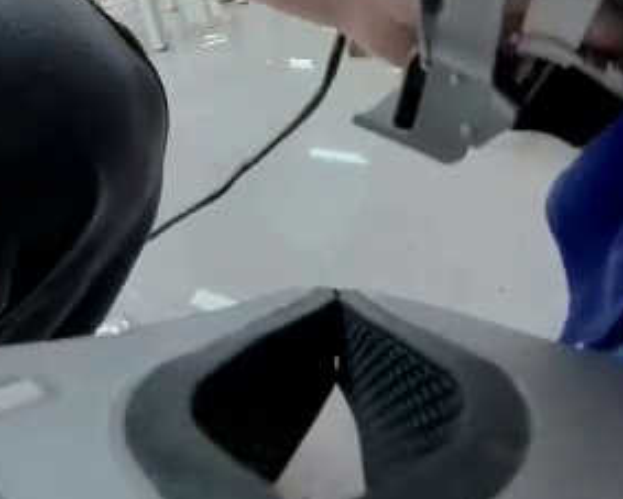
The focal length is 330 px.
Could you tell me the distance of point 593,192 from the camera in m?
0.12

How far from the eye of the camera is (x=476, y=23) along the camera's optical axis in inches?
2.95

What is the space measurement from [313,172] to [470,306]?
317 mm

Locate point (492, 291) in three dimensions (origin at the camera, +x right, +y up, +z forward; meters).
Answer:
(0.210, -0.060, 0.379)

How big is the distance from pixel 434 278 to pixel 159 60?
1169 mm

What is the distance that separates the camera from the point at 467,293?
383mm

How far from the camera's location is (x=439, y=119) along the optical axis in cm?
12.9

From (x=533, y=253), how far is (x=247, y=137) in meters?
0.54

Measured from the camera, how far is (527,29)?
0.258 ft

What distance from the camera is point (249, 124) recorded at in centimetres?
67.1

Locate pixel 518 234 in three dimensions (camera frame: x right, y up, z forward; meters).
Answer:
(0.280, 0.005, 0.416)

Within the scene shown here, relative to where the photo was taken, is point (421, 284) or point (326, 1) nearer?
point (326, 1)

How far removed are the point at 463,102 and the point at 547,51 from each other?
0.131 feet

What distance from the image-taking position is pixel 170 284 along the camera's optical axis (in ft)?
1.48

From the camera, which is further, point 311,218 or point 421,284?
point 311,218

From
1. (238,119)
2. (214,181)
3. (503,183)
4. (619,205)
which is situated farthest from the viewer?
(238,119)

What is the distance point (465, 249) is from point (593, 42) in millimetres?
370

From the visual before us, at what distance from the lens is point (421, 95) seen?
0.13 meters

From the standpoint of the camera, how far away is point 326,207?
0.49m

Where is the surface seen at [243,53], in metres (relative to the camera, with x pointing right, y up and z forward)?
(-0.240, 0.623, 0.947)

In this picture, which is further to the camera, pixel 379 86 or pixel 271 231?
pixel 379 86

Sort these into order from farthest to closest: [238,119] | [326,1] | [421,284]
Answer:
[238,119], [421,284], [326,1]

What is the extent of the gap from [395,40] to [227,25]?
4.762ft
